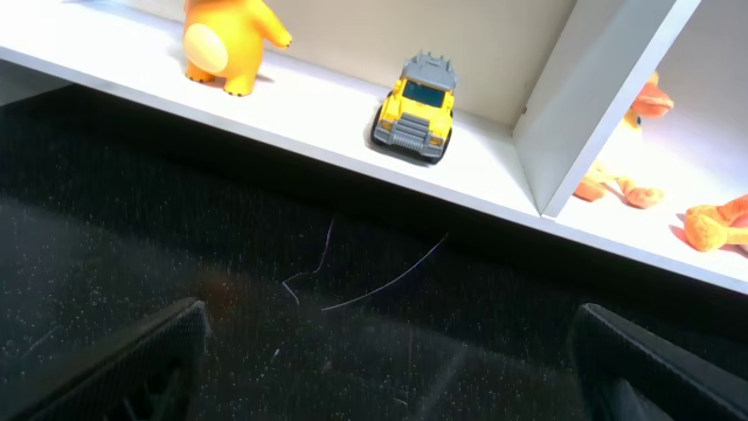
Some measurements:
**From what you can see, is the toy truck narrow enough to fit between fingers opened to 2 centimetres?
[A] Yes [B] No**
[B] No

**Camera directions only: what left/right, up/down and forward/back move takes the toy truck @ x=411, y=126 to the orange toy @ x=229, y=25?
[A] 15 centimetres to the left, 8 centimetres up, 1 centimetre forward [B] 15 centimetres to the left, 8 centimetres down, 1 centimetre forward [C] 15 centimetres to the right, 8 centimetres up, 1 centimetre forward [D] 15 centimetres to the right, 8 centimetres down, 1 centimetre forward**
[A] 15 centimetres to the left, 8 centimetres up, 1 centimetre forward

